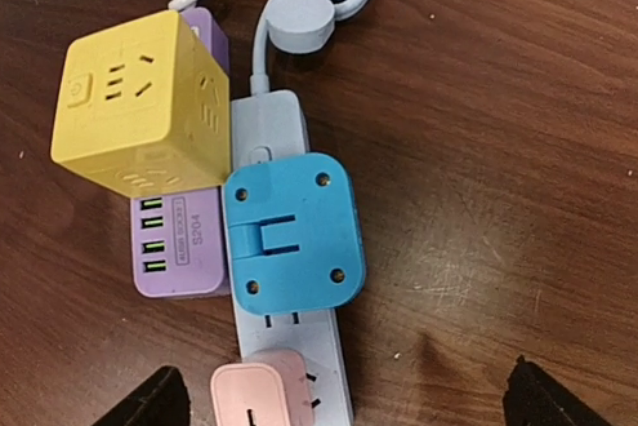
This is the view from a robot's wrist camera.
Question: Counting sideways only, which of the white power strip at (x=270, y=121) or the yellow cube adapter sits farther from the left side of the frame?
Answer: the white power strip

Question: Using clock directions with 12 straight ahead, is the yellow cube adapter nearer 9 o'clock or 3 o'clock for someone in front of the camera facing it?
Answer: 3 o'clock

